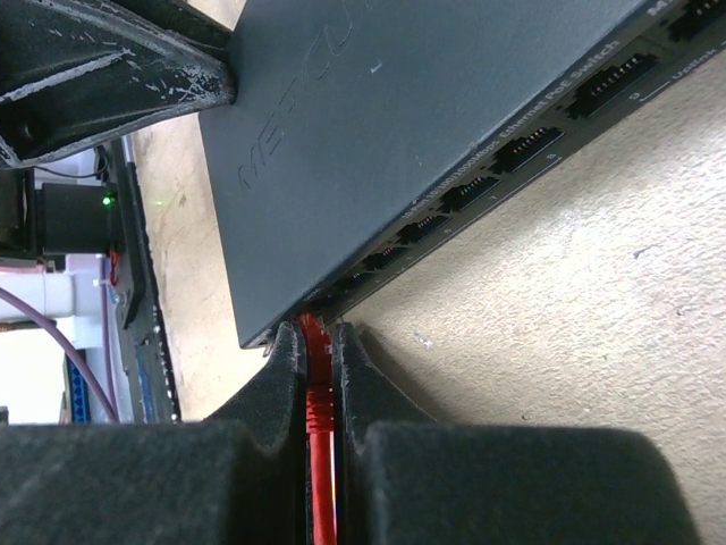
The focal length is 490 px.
closer to camera: point x=153, y=324 or the red plug @ x=319, y=369?
1) the red plug @ x=319, y=369 2) point x=153, y=324
1

Which of these two is further from the camera: point x=691, y=477, the switch @ x=382, y=125?
1) point x=691, y=477 2) the switch @ x=382, y=125
2

From this vantage point, how far off is point x=448, y=161?
1) 6.3 in 2) 11.4 in 3) 3.5 in
3

Determine whether point x=58, y=78 or point x=532, y=223 is closer to the camera.
1) point x=58, y=78 2) point x=532, y=223
2

How far off is point x=477, y=311 from whoever took this picture?
1) 8.6 in 2) 4.5 in
2

